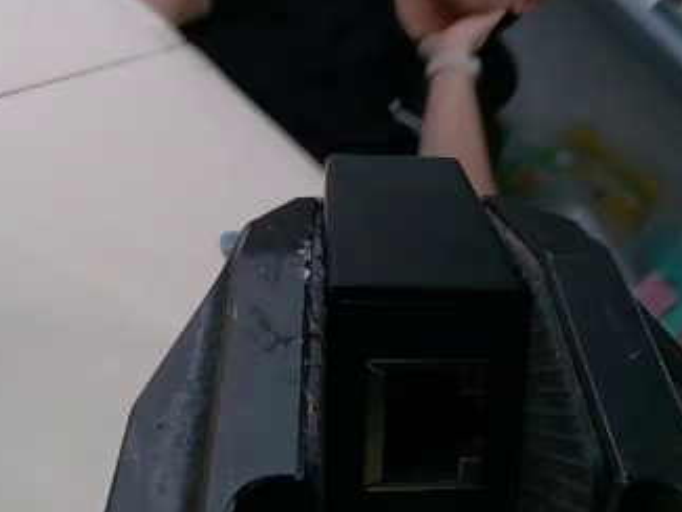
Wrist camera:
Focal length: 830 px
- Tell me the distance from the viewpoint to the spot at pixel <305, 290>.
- Around 7 cm
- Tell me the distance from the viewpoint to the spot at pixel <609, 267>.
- Around 8 cm
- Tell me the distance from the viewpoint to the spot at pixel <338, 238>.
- Around 8 cm
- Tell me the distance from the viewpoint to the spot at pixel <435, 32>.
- Around 109 cm
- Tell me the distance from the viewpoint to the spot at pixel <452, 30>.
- Around 107 cm
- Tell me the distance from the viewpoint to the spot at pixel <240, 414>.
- Around 6 cm
